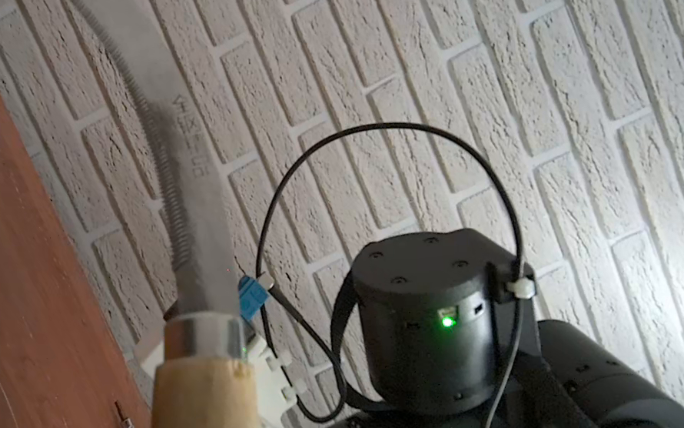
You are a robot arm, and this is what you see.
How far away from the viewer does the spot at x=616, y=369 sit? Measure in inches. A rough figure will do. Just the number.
12
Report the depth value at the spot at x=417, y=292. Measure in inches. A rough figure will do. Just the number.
9
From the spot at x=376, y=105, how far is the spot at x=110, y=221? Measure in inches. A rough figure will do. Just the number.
13
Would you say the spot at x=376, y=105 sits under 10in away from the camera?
nope
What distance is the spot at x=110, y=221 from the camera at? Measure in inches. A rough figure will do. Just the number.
22
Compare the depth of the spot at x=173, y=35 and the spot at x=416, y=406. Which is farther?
spot at x=173, y=35
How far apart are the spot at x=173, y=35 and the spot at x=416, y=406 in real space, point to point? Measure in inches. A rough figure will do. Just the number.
18
